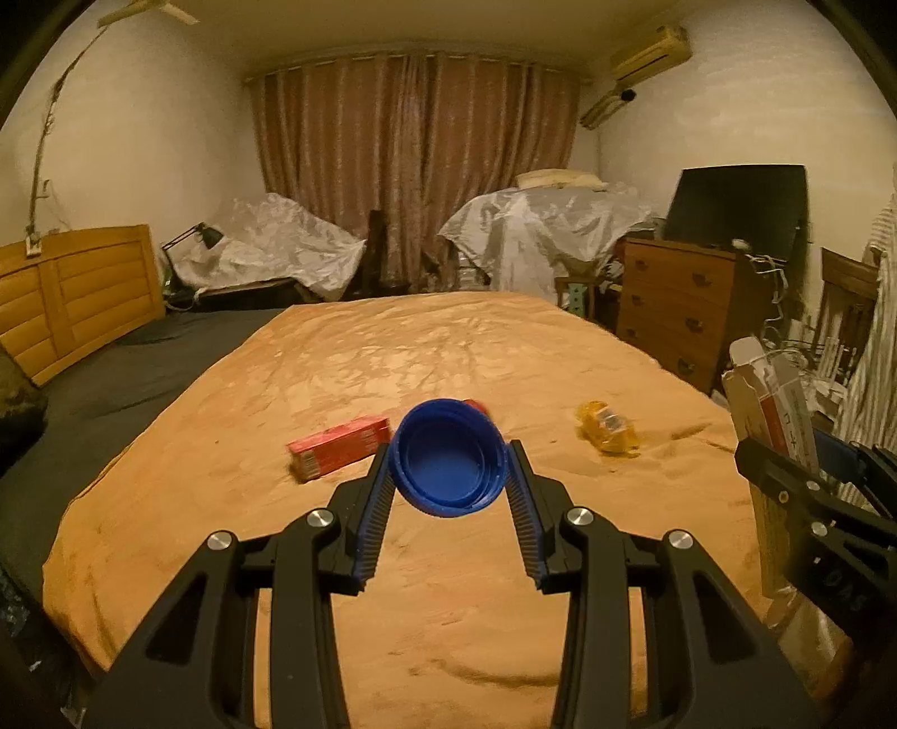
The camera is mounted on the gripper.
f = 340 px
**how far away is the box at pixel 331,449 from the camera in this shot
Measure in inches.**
14.9

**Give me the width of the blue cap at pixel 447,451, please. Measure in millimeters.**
38

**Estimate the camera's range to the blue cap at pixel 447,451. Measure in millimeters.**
116

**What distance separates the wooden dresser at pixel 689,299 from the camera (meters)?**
1.141

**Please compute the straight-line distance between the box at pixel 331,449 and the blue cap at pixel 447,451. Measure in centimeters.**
30.5

